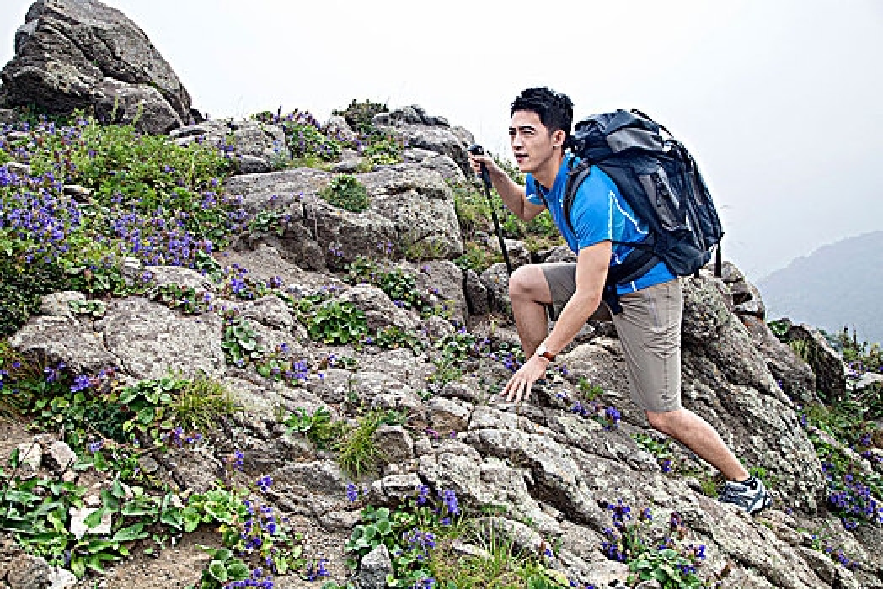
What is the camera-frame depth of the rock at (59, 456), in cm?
381.6
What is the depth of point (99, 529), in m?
3.474
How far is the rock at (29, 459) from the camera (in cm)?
374.2
